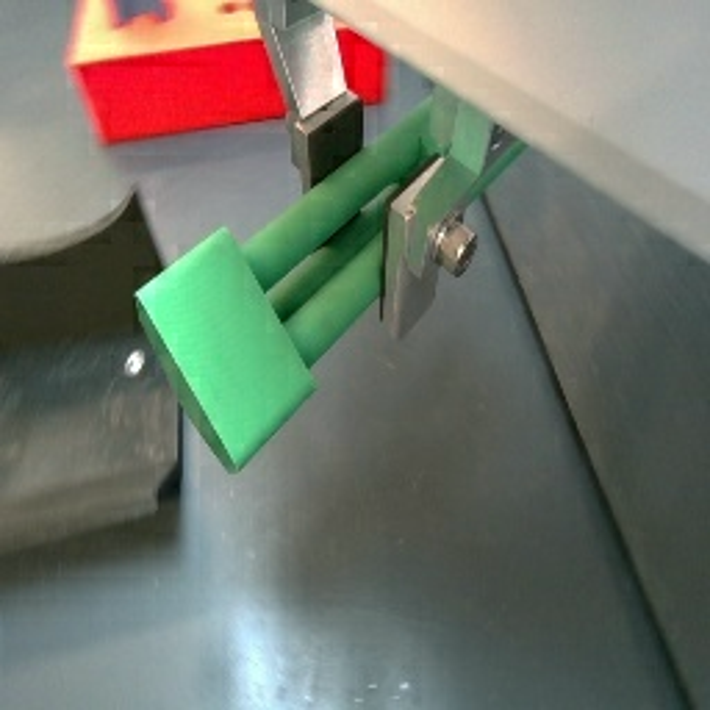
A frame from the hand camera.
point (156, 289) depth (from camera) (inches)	4.0
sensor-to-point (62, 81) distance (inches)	14.7
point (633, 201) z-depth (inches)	2.5
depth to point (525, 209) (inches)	10.8
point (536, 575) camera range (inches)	7.9
